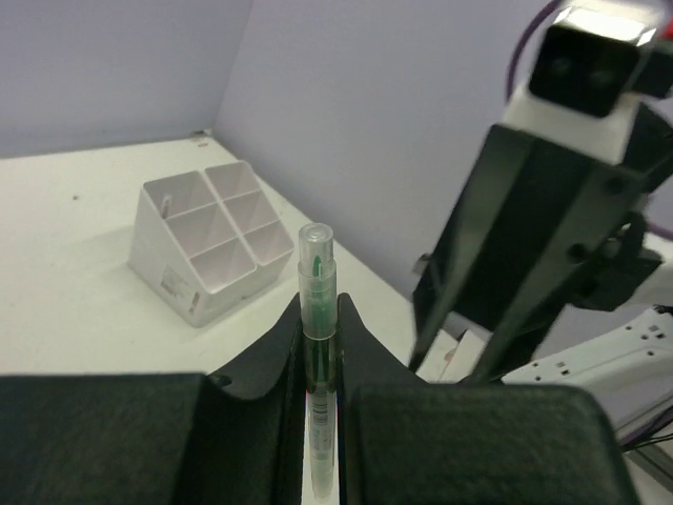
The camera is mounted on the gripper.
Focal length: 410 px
Q1. Give me the range from the camera to pixel (x=140, y=174).
A1. 28.2 inches

Q2. Give me the direct distance from pixel (x=544, y=168) to pixel (x=408, y=158).
A2. 23.1 inches

Q3. Let me know how far beyond pixel (x=244, y=425) pixel (x=530, y=113) sits along the viewing direction.
A3. 6.1 inches

Q4. How far away does pixel (x=544, y=168) sit from the point where this was shot?
A4. 7.6 inches

Q5. the depth at pixel (x=408, y=158)?
A5. 30.0 inches

